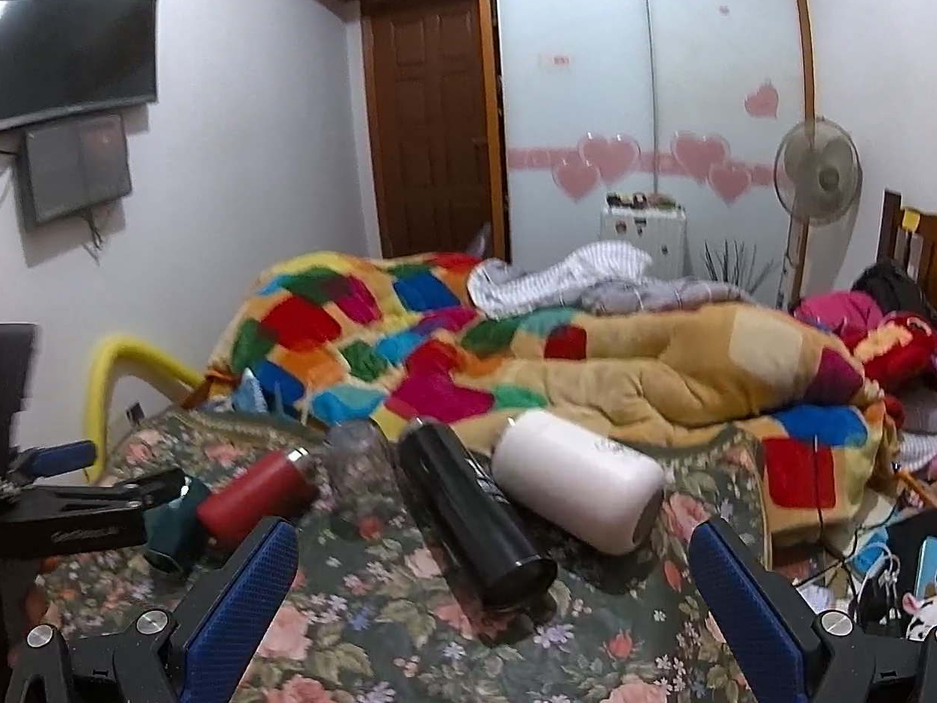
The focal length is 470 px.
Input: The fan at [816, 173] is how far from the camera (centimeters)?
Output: around 128 centimeters
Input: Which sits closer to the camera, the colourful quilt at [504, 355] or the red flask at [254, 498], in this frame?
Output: the red flask
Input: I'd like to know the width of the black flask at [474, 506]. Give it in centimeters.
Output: around 6 centimeters
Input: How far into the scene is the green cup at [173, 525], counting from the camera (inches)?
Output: around 14 inches
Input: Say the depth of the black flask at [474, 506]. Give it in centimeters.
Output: around 35 centimeters
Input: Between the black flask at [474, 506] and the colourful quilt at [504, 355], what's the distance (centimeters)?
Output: around 56 centimeters
